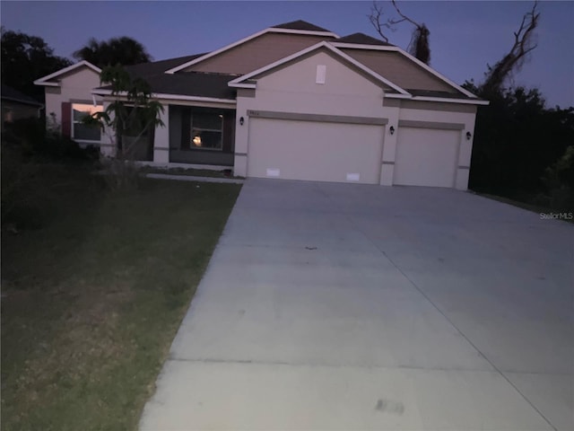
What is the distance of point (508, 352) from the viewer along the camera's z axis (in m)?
4.70

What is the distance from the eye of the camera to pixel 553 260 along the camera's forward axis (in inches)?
327

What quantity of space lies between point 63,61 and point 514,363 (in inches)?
1782

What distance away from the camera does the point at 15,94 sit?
29.9 metres

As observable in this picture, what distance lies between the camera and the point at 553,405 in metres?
3.84

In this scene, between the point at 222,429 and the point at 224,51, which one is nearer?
the point at 222,429

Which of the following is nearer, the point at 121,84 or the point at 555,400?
the point at 555,400

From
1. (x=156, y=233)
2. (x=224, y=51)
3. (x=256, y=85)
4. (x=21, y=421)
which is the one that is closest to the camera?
(x=21, y=421)

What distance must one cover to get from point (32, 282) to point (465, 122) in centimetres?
1727

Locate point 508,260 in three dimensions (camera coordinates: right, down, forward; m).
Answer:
(3.46, 0.71, 8.12)

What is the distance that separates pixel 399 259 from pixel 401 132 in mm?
12644

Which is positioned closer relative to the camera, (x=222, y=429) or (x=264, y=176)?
(x=222, y=429)

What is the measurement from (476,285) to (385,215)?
5596 millimetres

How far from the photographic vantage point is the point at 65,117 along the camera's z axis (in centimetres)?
2411

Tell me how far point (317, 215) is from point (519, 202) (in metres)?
9.25

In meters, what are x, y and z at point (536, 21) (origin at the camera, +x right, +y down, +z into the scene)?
(15.95, -12.40, 33.31)

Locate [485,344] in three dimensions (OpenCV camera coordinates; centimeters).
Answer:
(185, 120, 485)

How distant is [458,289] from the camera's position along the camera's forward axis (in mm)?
6504

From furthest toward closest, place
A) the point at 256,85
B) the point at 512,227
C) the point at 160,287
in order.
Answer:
the point at 256,85 → the point at 512,227 → the point at 160,287

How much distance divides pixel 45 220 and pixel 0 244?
1966 mm

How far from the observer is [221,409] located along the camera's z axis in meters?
3.56

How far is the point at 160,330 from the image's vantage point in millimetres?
4781

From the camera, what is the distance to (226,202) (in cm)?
1278
